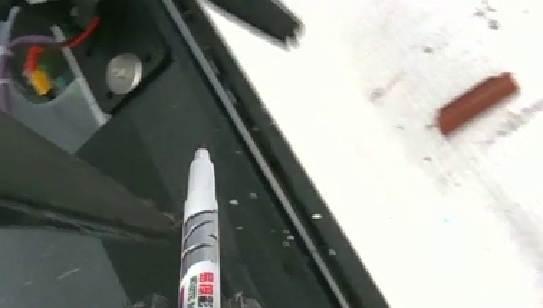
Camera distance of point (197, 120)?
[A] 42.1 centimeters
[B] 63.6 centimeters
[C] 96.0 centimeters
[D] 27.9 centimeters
A
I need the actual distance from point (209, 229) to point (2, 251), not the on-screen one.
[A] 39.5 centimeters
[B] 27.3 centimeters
A
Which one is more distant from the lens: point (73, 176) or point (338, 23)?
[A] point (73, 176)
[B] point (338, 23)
B
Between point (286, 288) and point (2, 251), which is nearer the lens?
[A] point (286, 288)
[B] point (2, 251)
A
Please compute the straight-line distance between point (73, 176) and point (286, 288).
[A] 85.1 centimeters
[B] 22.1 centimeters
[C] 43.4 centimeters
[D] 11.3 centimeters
B
